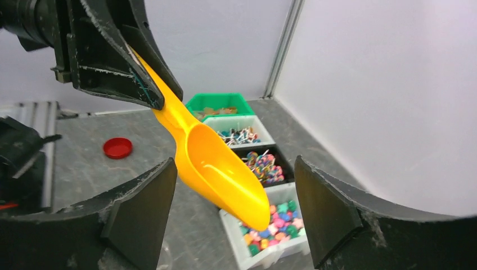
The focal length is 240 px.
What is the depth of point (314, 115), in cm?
82.5
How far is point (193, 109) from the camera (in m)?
0.722
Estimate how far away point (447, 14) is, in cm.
48.9
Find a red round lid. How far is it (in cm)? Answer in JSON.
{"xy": [118, 145], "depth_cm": 59.1}
